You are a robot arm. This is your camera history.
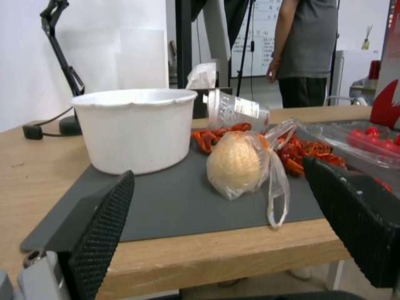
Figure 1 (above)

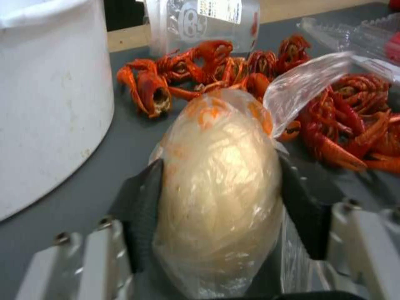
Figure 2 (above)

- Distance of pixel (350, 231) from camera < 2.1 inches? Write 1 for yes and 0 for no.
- 0
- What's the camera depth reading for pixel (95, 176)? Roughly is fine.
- Roughly 7 inches.
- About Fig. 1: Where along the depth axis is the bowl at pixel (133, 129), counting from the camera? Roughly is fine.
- Roughly 13 inches.
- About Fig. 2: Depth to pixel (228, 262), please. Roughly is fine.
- Roughly 4 inches.
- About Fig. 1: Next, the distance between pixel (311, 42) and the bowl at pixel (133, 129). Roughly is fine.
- Roughly 53 inches.
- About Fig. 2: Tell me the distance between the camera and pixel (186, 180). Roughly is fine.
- Roughly 4 inches.
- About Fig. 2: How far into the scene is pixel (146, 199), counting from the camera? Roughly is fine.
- Roughly 4 inches.
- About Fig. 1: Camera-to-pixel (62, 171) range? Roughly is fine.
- Roughly 15 inches.
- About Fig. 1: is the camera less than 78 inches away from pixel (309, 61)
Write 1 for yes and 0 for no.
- 1
